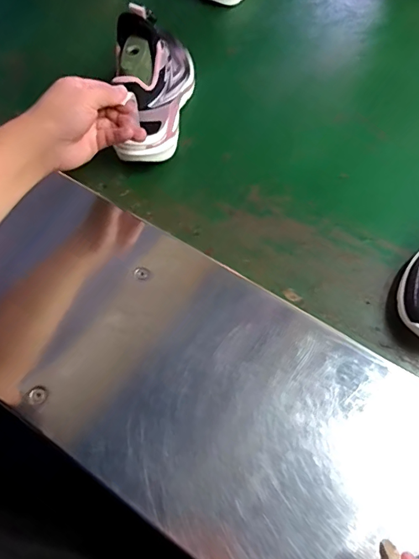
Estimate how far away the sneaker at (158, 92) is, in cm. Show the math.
Edges: (137, 4), (137, 163)
Physical size across the line of sight ≈ 20.0 cm
Size in pixels = 163 − 4 = 159 px
Focal length ≈ 430 px
Distance from the camera = focal length × physical size ÷ size in pixels = 430 × 20.0 ÷ 159 = 54.1 cm
